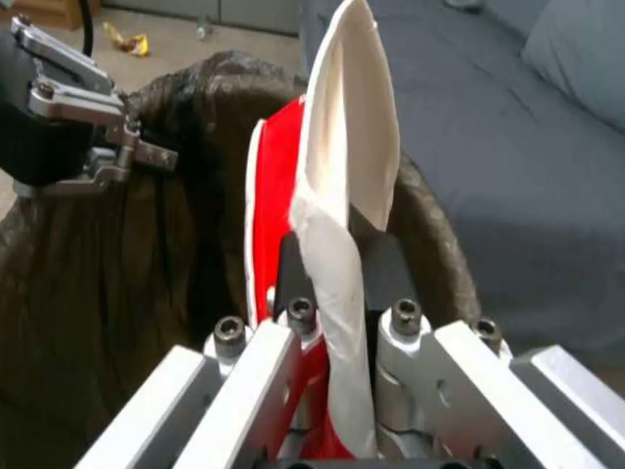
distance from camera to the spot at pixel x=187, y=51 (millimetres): 1365
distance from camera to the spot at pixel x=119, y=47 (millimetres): 1297
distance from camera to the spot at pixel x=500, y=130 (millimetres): 571
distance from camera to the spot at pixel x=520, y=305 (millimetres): 520
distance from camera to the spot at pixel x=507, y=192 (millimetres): 466
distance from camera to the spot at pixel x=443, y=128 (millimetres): 549
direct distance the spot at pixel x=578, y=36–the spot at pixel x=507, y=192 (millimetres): 520
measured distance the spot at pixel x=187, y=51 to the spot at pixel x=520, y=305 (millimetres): 1315
